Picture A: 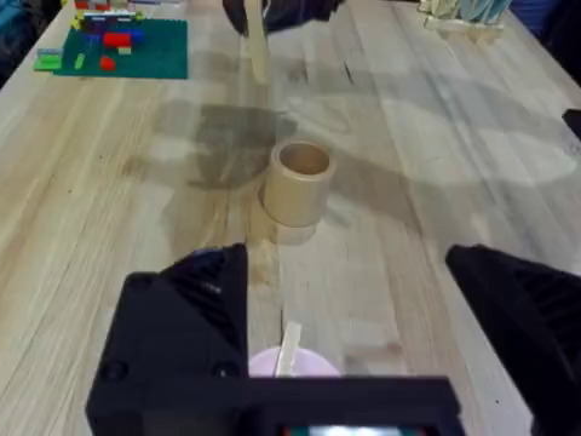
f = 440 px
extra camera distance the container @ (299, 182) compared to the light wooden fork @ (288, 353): 2.3 inches
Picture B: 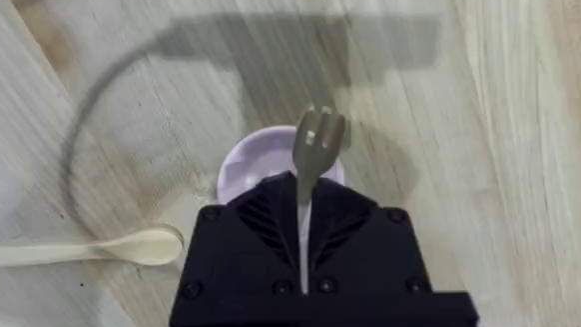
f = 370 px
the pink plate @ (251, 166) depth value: 8.9 inches
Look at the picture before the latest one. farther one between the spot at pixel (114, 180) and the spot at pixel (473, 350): the spot at pixel (114, 180)
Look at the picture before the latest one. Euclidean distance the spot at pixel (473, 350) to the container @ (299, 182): 7.3 inches
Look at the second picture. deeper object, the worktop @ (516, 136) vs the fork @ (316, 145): the worktop
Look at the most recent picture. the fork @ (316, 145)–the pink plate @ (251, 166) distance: 1.8 inches
